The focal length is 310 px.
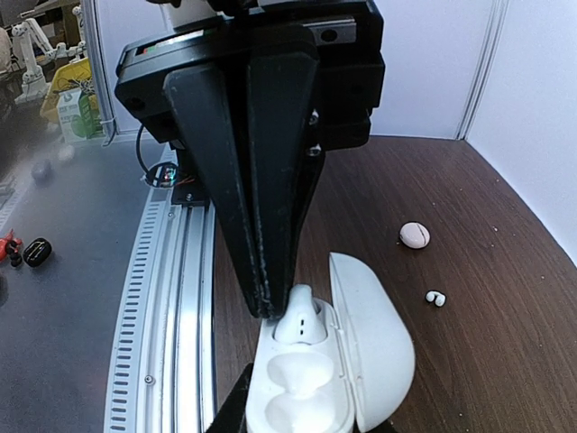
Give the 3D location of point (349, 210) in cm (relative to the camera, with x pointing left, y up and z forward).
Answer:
(-9.8, 0.7, 52.7)

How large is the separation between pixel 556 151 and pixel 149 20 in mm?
962

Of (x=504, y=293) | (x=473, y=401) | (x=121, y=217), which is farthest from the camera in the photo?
(x=121, y=217)

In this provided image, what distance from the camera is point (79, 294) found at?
353mm

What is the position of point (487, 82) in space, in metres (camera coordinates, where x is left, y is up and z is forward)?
(-0.565, 0.383, 0.708)

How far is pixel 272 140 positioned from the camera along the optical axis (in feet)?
0.26

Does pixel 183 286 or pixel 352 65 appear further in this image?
pixel 183 286

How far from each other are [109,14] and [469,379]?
92.3 cm

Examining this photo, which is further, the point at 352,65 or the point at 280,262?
the point at 352,65

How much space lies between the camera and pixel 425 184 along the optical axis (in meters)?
0.61

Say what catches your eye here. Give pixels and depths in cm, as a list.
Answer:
- white charging case (360, 361): 6.4 cm
- small pink oval case (415, 234): 46.6 cm

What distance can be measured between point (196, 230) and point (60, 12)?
3.802ft

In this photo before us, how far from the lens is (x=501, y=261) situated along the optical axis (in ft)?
1.50

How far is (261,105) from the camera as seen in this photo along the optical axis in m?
0.08

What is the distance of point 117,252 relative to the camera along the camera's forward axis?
0.42m

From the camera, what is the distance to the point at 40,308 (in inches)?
12.66

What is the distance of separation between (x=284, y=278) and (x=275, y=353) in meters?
0.02

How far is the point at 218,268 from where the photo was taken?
1.363 ft
